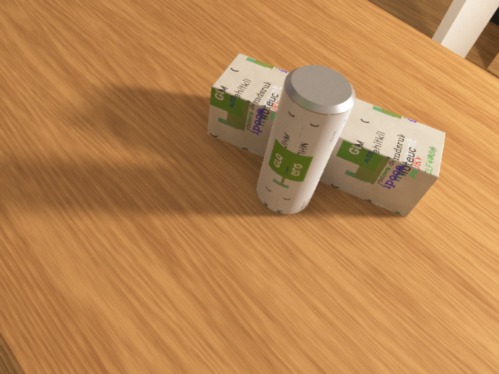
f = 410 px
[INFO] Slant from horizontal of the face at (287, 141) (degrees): 90
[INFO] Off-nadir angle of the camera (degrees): 38
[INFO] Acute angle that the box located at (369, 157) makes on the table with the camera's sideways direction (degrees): 23
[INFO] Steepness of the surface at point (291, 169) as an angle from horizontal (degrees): 90
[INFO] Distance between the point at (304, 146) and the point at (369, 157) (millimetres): 91
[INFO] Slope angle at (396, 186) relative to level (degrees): 90
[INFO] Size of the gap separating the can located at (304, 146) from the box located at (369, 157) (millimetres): 7
